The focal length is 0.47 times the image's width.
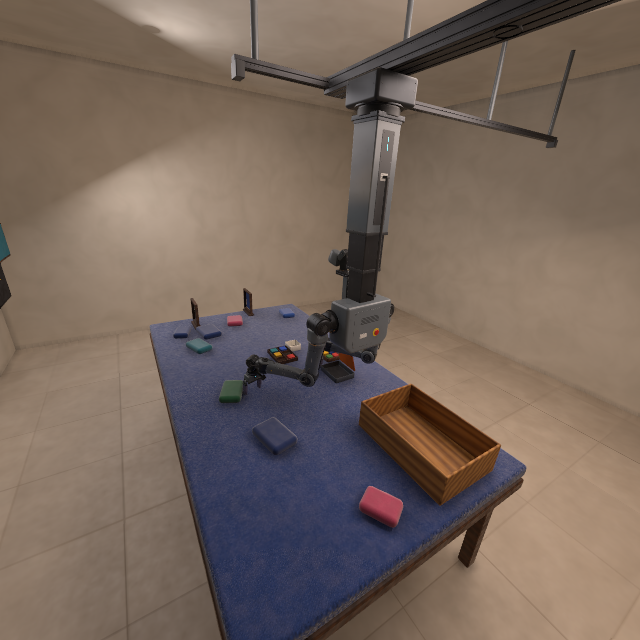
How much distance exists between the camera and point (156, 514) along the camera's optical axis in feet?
6.547

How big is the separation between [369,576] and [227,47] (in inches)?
153.81

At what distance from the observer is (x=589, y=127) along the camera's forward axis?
3116 mm

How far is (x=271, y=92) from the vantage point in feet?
13.518

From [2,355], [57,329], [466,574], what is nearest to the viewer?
[466,574]

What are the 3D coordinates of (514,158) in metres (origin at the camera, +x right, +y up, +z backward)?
(2.309, 1.917, -3.737)

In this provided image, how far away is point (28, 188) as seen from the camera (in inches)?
132.49

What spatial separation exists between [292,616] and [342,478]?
0.534 meters

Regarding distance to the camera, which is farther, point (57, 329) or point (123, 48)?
point (57, 329)

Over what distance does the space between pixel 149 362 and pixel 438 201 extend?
451.6 cm

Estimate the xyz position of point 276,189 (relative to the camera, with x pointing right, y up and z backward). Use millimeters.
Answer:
(-654, 1963, -4736)

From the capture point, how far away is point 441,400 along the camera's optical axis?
325.0cm

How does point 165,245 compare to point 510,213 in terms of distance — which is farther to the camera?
point 165,245

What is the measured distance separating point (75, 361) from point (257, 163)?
342.1 centimetres

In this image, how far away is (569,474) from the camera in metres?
2.441

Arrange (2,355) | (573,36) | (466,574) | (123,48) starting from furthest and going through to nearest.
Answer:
(2,355) → (123,48) → (573,36) → (466,574)

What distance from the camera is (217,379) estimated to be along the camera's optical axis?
209.8cm

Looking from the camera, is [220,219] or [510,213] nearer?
[510,213]

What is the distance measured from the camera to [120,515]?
6.493ft

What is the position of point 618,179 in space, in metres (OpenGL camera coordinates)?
(2.842, 1.338, -2.997)

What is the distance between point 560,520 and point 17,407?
4.437m

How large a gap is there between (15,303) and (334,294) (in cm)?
448.4

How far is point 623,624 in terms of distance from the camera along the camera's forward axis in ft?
5.193
